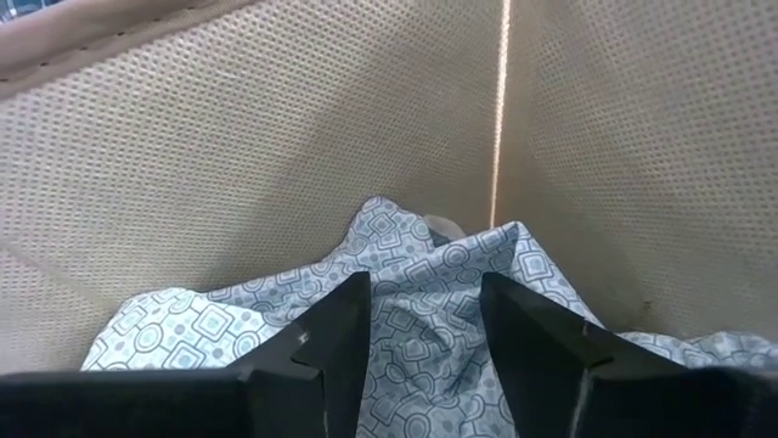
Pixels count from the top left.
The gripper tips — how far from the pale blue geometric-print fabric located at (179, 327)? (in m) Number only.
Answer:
0.086
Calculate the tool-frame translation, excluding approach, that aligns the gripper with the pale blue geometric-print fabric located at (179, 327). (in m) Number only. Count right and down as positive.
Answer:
(-0.081, 0.023)
